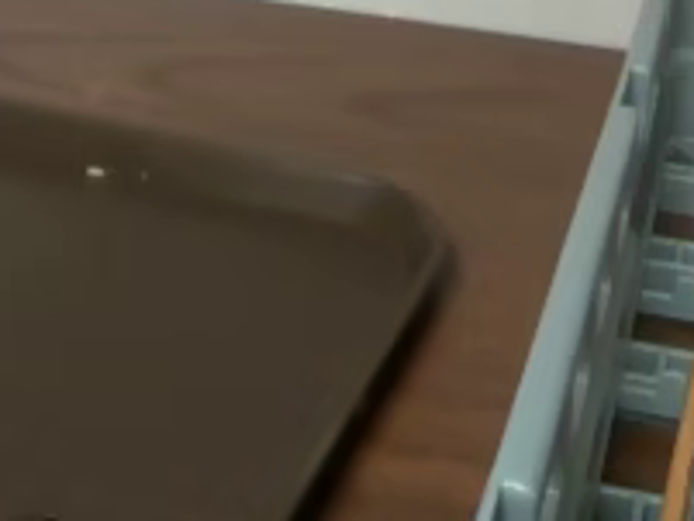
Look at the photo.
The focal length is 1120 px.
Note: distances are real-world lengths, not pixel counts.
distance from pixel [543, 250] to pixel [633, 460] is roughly 129 millimeters
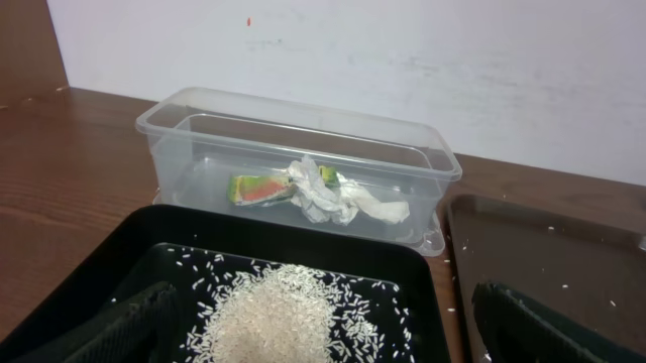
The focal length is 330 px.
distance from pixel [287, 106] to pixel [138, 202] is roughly 210 millimeters
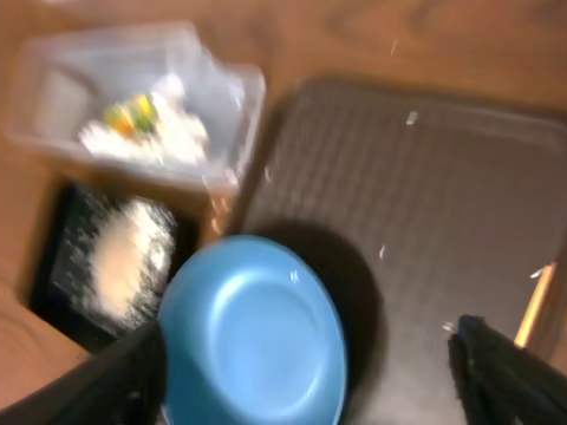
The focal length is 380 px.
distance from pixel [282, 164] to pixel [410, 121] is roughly 135 millimeters
